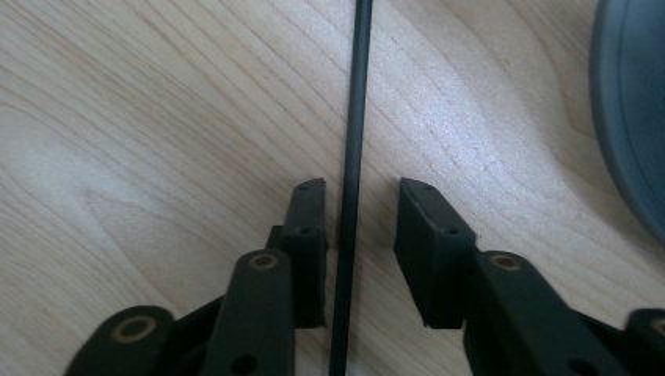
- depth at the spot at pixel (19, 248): 11 cm.
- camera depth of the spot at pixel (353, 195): 11 cm.
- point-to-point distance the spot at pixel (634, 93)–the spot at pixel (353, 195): 9 cm.
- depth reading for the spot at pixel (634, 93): 10 cm.
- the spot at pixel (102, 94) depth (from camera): 11 cm.
